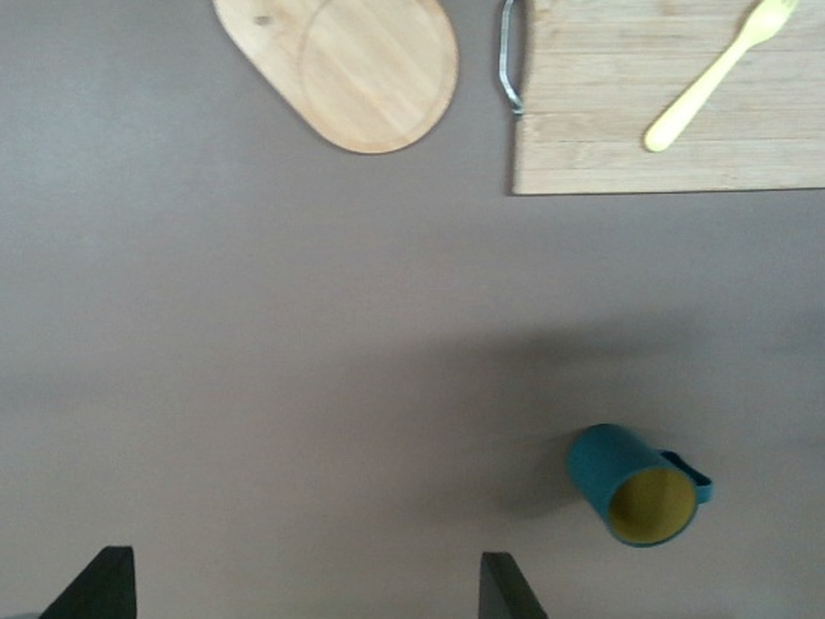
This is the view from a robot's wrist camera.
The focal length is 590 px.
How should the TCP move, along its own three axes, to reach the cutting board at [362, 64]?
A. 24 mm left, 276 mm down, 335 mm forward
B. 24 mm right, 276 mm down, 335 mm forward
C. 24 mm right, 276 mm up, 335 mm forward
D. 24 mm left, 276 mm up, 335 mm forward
C. 24 mm right, 276 mm up, 335 mm forward

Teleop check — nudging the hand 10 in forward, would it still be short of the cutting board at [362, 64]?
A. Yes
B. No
A. Yes

